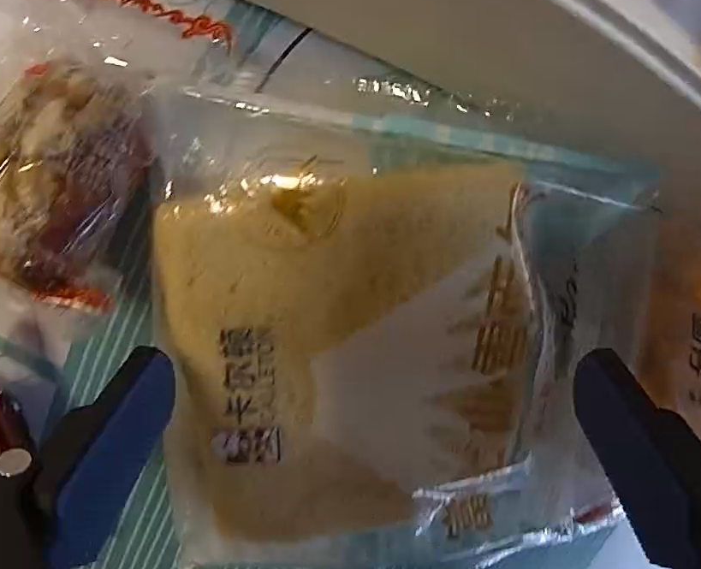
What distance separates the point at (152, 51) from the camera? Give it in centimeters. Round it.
about 13 centimeters
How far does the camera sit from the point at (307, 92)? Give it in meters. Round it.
about 0.14 meters
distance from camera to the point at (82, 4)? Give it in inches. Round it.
about 5 inches
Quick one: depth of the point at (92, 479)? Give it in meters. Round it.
about 0.08 meters
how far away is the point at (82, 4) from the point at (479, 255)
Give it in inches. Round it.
about 5 inches
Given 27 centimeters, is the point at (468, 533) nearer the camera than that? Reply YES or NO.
YES
